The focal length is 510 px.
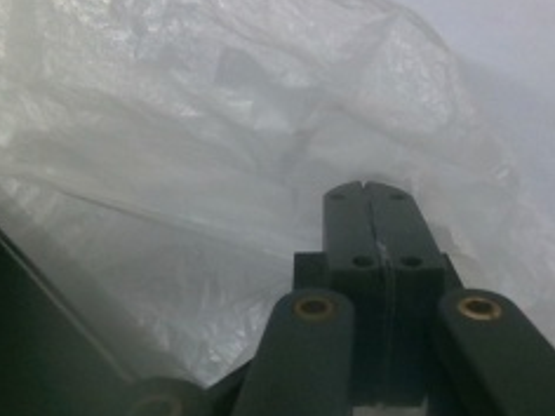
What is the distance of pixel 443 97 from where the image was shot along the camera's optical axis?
0.145m

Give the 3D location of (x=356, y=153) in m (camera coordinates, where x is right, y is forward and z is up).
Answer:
(0.022, 0.141, 0.015)

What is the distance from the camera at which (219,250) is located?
0.126 metres

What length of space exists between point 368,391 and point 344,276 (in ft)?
0.061

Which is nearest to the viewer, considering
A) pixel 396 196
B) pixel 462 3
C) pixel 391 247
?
pixel 391 247

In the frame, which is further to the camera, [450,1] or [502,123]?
[450,1]

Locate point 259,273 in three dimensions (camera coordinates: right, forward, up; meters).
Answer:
(-0.004, 0.119, -0.015)

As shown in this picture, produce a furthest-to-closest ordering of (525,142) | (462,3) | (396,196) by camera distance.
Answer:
1. (462,3)
2. (525,142)
3. (396,196)

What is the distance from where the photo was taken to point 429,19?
0.169m

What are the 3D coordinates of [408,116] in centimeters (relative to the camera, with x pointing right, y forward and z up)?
(3.7, 14.2, 2.6)

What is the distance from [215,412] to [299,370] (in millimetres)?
10

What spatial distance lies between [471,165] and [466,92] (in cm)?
3.0

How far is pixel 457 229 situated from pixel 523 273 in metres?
0.019

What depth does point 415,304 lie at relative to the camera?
0.252 feet

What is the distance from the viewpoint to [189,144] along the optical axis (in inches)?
6.23

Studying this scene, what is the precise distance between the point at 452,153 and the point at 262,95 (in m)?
0.062

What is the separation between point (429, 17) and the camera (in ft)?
0.556

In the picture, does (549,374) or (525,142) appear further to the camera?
(525,142)

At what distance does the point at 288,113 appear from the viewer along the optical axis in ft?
0.506

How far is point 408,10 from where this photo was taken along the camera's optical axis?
6.75 inches

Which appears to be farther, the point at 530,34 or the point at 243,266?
the point at 530,34

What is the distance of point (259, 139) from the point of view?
6.01 inches

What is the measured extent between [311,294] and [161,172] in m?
0.090
